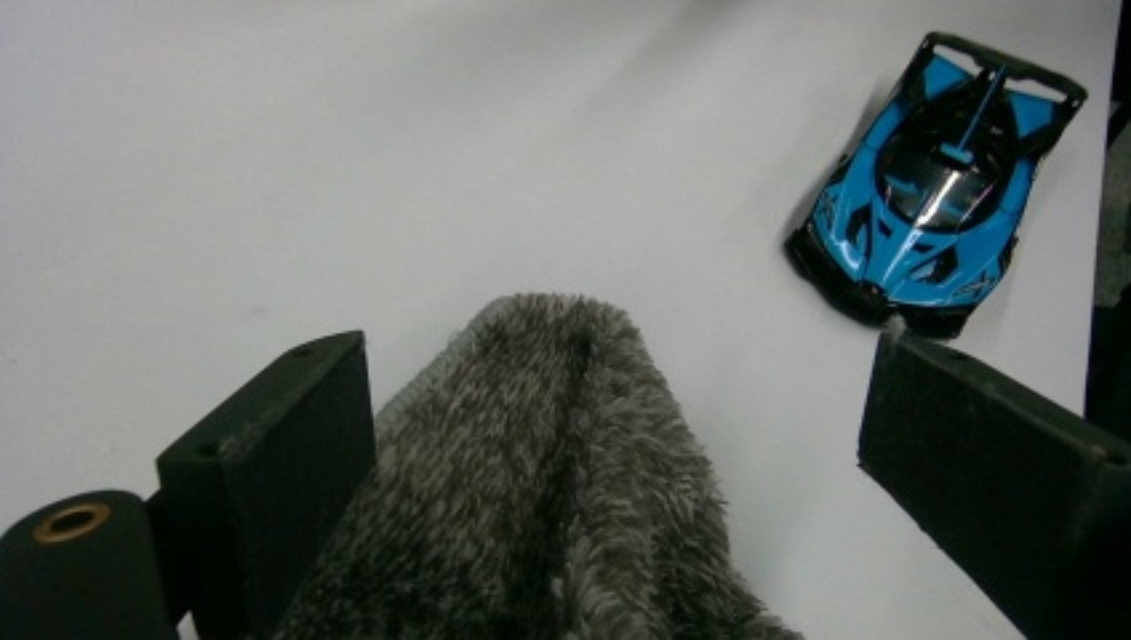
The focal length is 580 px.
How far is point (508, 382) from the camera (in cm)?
16.5
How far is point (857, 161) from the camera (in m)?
0.221
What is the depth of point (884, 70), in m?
0.296
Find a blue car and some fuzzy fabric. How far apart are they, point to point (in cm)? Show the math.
Blue car: pixel (905, 238), depth ≈ 20.1 cm
Fuzzy fabric: pixel (532, 526), depth ≈ 13.8 cm
Offset in the image plane ≈ 14.9 cm
Depth offset = 20.1 - 13.8 = 6.3 cm
Straight-line distance = √(offset in the image plane² + depth offset²) = √(14.9² + 6.3²) = 16.2 cm
